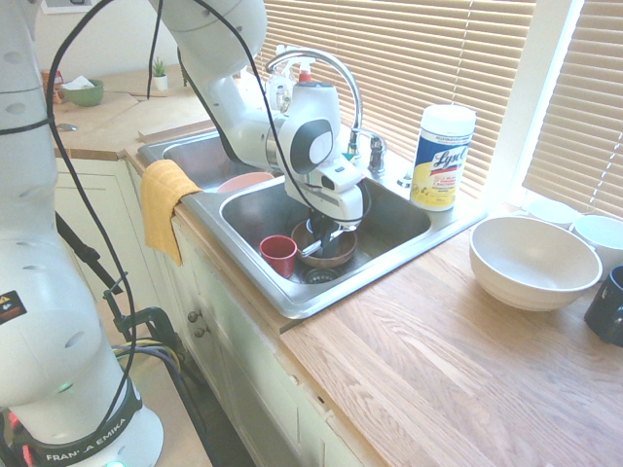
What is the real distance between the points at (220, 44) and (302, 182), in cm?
39.2
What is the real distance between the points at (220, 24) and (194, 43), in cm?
3.8
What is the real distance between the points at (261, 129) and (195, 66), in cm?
15.6
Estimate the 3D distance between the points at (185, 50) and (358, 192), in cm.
37.9
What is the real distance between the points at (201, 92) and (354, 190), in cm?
30.7
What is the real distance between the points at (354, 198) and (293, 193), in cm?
16.6
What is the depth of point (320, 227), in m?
0.81
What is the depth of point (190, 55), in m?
0.44
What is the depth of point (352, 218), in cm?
71.4
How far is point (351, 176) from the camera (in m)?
0.69
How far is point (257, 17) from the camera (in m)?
0.41
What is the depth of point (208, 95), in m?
0.55
